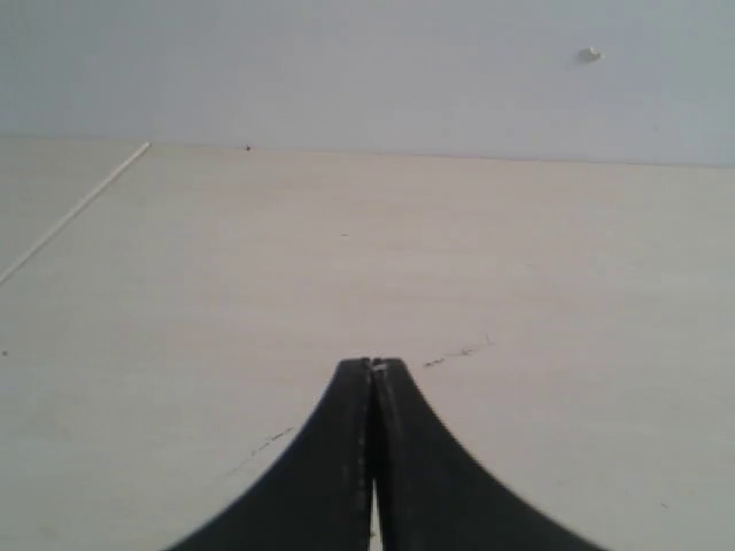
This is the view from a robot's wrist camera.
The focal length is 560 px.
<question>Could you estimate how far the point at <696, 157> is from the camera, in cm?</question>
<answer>64.5</answer>
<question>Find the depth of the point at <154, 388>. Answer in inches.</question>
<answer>14.9</answer>
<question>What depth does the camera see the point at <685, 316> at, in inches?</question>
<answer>16.8</answer>
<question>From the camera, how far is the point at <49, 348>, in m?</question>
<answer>0.413</answer>
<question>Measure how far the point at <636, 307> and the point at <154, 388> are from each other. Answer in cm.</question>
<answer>35.6</answer>
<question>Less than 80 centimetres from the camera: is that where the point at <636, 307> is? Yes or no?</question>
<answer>yes</answer>
